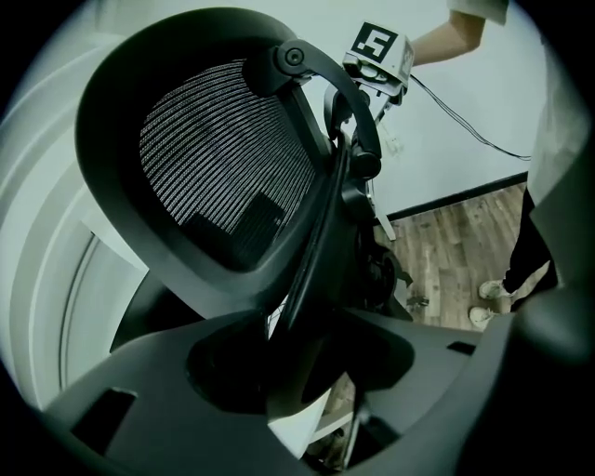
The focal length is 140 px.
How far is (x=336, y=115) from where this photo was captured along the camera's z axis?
0.196m

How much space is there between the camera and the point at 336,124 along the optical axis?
0.678 feet

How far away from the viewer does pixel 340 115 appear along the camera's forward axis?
197mm

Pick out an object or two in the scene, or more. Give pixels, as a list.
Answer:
- mesh [223, 158]

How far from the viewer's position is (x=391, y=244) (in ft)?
3.331
